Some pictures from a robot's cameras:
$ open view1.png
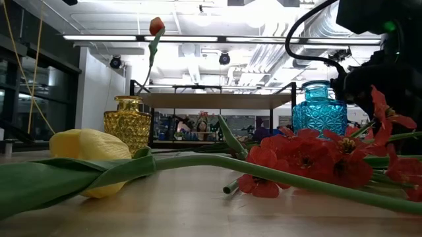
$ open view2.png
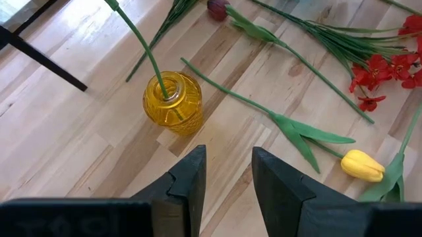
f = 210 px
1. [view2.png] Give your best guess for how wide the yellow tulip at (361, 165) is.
0.031m.
